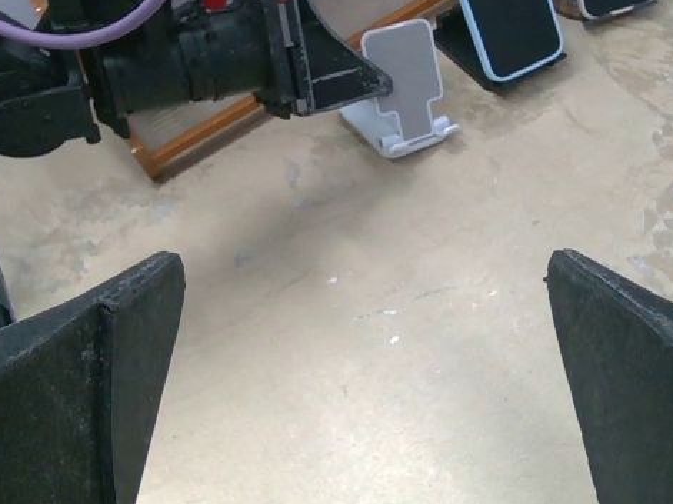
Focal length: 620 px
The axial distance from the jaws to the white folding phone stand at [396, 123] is 29 centimeters.
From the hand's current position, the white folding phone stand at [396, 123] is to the right.
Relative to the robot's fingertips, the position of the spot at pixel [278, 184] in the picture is higher.
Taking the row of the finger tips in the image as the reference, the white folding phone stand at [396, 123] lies above it.
